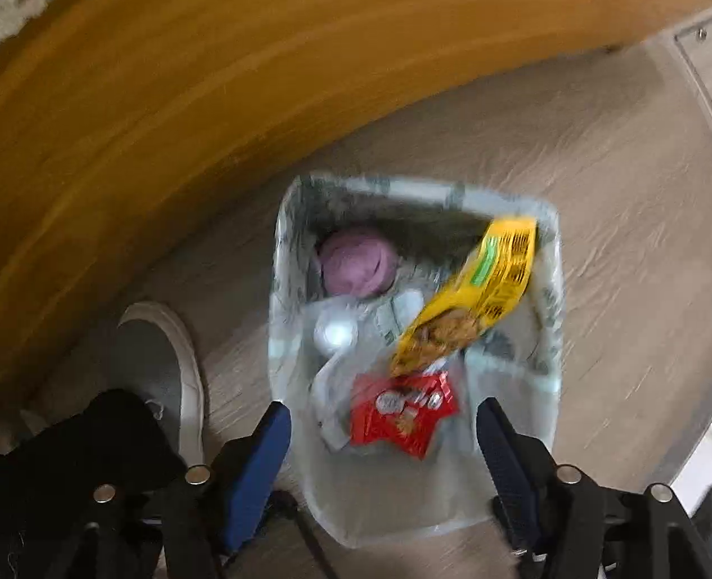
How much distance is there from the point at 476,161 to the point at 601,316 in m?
0.307

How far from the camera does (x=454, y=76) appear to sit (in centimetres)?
32.6

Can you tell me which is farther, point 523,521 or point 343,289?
point 343,289

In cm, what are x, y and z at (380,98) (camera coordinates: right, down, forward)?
(2.1, -18.4, 29.9)

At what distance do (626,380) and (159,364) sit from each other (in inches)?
27.48

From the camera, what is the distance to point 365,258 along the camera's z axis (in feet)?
1.044

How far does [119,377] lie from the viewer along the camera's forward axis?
336mm

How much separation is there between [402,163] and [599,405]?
18.81 inches

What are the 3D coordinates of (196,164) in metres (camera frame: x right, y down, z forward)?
(-0.106, -0.084, 0.203)

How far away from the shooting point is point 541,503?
0.063 m

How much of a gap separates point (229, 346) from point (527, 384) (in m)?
0.311

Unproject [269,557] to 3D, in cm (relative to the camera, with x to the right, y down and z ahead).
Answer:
(-13.6, 38.2, 38.3)

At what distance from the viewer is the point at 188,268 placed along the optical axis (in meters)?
0.365

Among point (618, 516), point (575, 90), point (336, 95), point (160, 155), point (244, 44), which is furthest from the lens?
point (575, 90)

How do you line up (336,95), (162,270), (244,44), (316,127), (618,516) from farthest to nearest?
(162,270) > (316,127) > (336,95) > (244,44) > (618,516)

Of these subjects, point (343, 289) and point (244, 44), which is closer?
point (244, 44)

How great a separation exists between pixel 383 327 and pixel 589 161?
452 mm

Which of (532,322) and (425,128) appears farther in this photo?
(425,128)

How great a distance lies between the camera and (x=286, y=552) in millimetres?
385

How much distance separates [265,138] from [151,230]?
122 millimetres

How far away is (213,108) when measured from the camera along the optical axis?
0.153 m

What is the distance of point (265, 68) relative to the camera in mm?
146

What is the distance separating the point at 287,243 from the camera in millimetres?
229
